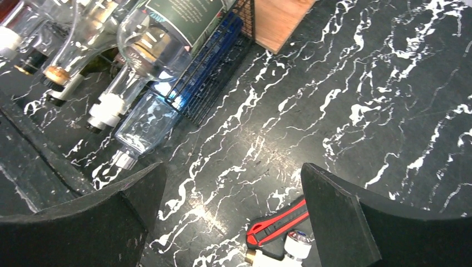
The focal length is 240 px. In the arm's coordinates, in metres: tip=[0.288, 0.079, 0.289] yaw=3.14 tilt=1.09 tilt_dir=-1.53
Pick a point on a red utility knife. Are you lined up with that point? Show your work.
Red utility knife: pixel (269, 226)
Going straight down, the gripper lands at: (246, 180)
Gap right in the image ≈ 0.036 m
Gap up in the image ≈ -0.074 m
Image right, in the arm's axes = (cos(yaw), sin(yaw)) = (cos(3.14), sin(3.14)) = (-1.000, 0.002)
Image up, in the arm's axes = (-sin(yaw), cos(yaw)) = (-0.002, -1.000)
Move = gap right × image right + gap up × image up = 0.036 × (-1.000, 0.002) + (-0.074) × (-0.002, -1.000) = (-0.036, 0.074) m
Goal = tip + move = (0.288, 0.079) + (-0.036, 0.074) = (0.252, 0.153) m
Length of the move = √((-0.036)² + 0.074²) = 0.082 m
Lined up (within 0.02 m)? 0.082 ≥ 0.02, so no
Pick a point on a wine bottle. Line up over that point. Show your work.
Wine bottle: pixel (99, 65)
Going straight down, the gripper lands at: (246, 180)
Gap right in the image ≈ -0.261 m
Gap up in the image ≈ 0.206 m
Image right, in the arm's axes = (cos(yaw), sin(yaw)) = (cos(3.14), sin(3.14)) = (-1.000, 0.002)
Image up, in the arm's axes = (-sin(yaw), cos(yaw)) = (-0.002, -1.000)
Move = gap right × image right + gap up × image up = -0.261 × (-1.000, 0.002) + 0.206 × (-0.002, -1.000) = (0.261, -0.207) m
Goal = tip + move = (0.288, 0.079) + (0.261, -0.207) = (0.549, -0.128) m
Length of the move = √(0.261² + (-0.207)²) = 0.333 m
Already lined up (within 0.02 m)? 0.333 ≥ 0.02, so no
